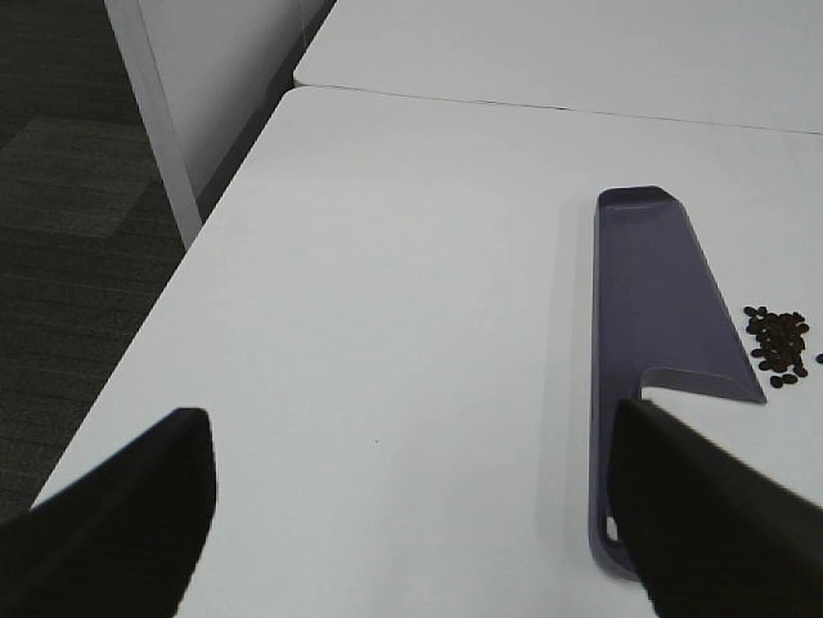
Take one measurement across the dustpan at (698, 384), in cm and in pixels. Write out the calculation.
True span ~ 12.4 cm
Edge pixels: (592, 382), (761, 386)
Span in pixels = sqrt((761 - 592)**2 + (386 - 382)**2) = 169 px
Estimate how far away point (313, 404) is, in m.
0.45
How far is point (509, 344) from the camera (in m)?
0.49
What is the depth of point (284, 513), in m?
0.40
